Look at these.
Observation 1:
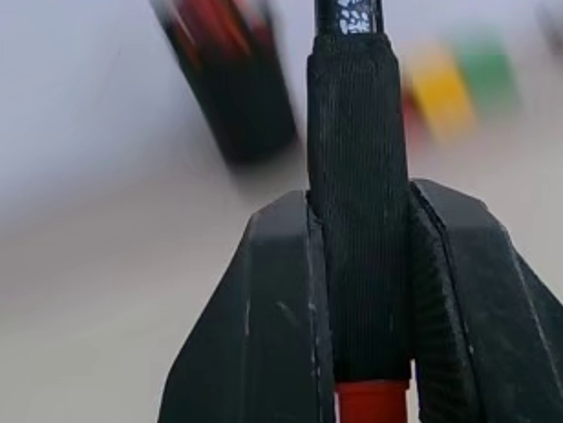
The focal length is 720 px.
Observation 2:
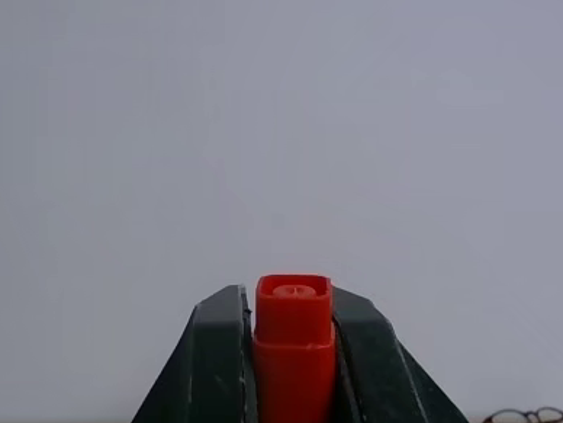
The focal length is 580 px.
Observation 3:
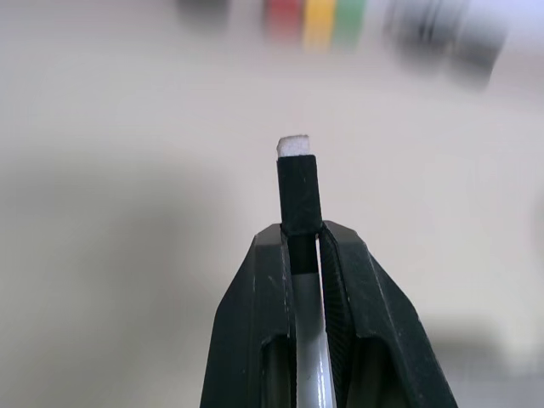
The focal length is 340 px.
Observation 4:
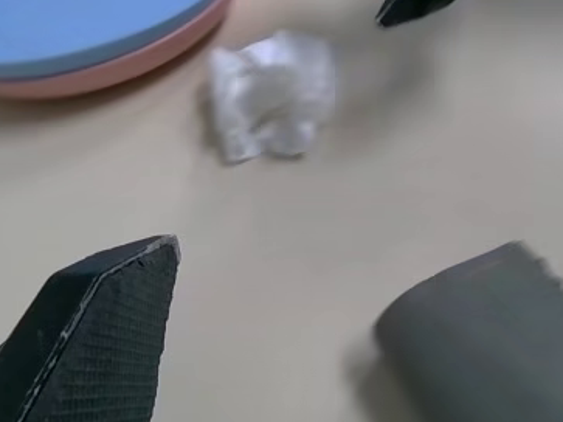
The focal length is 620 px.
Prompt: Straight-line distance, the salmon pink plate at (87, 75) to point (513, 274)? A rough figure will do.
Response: The straight-line distance between the salmon pink plate at (87, 75) and point (513, 274) is 0.23 meters.

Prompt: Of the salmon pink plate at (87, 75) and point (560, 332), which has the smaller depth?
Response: In the depth comparison of the salmon pink plate at (87, 75) and point (560, 332), the closer one is point (560, 332).

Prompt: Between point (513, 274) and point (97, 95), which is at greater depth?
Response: When point (513, 274) and point (97, 95) are compared by camera distance, the farther is point (97, 95).

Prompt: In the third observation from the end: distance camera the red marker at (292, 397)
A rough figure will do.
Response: The scene depth at the red marker at (292, 397) is 0.07 meters.

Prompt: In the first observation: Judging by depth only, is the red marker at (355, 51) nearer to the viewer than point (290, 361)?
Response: Nope

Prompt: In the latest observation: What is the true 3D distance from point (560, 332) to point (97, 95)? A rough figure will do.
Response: A string stretched from point (560, 332) to point (97, 95) would measure 0.25 meters.

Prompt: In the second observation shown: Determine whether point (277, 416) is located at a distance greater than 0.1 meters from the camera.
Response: Nope

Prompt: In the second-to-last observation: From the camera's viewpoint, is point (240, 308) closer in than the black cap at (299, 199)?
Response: Yep

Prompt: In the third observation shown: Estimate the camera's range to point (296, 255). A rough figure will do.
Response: The depth of point (296, 255) is 0.09 meters.

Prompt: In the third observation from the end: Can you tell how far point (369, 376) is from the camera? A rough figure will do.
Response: Point (369, 376) has a depth from the camera of 0.07 meters.

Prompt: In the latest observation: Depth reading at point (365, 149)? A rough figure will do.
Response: From the lens, point (365, 149) is about 0.27 meters away.

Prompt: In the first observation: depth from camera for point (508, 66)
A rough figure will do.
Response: Seen from the camera, point (508, 66) lies at a depth of 0.54 meters.

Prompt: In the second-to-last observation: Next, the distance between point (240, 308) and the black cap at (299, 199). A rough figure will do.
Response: From point (240, 308) to the black cap at (299, 199) it is 0.04 meters.

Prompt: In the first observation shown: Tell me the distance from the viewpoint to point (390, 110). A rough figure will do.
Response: The depth of point (390, 110) is 0.10 meters.

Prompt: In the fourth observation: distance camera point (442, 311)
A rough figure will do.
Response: In camera coordinates, point (442, 311) has a depth of 0.18 meters.

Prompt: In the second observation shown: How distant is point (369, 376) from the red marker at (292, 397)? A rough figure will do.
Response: The vector from the red marker at (292, 397) to point (369, 376) has a length of 0.01 meters.

